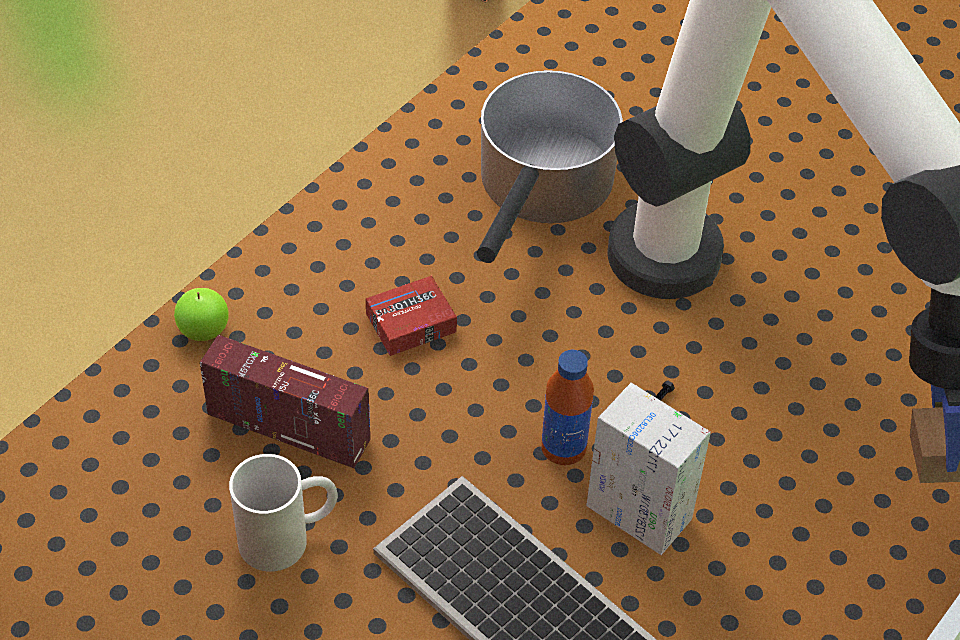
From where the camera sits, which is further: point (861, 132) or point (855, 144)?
point (855, 144)

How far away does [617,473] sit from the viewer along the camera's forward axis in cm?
180.1

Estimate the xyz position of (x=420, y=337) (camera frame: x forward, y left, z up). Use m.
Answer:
(2.004, 0.067, -0.020)

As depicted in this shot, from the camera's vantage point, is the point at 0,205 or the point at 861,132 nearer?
the point at 861,132

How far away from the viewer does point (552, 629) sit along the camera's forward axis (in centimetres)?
177.0

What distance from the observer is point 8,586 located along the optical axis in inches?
71.00

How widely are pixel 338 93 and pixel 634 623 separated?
180.0 centimetres

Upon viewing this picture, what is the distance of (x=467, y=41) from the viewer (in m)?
3.468

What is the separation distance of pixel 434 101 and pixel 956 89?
68.2 cm

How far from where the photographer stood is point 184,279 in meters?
3.062

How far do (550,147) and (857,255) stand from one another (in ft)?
1.318

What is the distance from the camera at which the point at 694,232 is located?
79.93 inches

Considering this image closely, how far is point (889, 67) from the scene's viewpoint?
1.598 meters

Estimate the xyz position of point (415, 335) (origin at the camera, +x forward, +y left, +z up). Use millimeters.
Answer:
(1997, 73, -18)

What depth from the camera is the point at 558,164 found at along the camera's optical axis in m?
2.199

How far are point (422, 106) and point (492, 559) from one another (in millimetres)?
690

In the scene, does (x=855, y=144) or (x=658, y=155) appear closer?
(x=658, y=155)

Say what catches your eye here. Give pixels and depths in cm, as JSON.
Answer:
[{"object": "box", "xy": [646, 467], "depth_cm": 175.9}]
